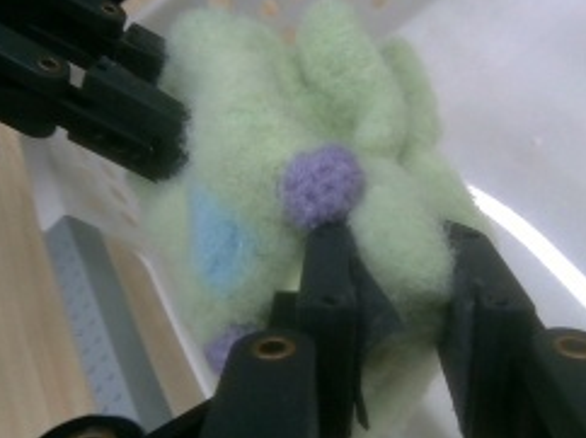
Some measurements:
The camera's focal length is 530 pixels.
Q1. gripper aperture needed for the small purple knob?
A1. Roughly 1.4 cm.

